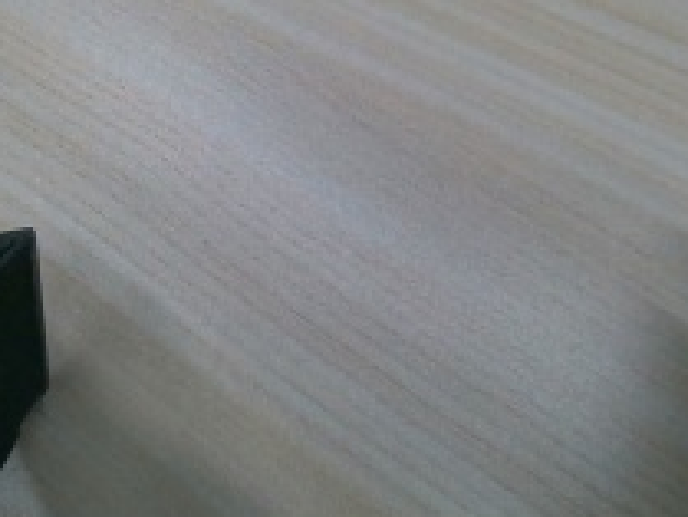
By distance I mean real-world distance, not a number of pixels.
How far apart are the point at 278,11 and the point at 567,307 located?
0.230 ft

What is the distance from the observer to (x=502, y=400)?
0.328 feet

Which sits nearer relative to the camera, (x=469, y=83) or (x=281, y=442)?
(x=281, y=442)

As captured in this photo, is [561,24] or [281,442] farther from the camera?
[561,24]

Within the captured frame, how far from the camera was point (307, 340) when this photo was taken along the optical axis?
0.102m

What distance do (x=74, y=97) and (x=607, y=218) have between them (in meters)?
0.088

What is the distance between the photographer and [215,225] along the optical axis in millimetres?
108

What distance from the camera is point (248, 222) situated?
0.356 ft

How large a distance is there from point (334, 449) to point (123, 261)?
0.041 metres

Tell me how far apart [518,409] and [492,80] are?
0.180 feet

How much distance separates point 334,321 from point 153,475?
3.2 cm

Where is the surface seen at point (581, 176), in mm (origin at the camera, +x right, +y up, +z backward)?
(37, 13, -114)

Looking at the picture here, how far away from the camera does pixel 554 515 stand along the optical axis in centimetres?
9.4

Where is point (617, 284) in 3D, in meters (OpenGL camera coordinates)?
(0.040, -0.004, -0.107)

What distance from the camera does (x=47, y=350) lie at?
0.099 metres

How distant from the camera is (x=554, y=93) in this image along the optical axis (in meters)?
0.120

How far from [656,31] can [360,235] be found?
0.067 metres

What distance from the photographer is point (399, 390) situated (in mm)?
100

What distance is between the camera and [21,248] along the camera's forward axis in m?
0.074

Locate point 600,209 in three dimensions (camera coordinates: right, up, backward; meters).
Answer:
(0.039, 0.008, -0.112)
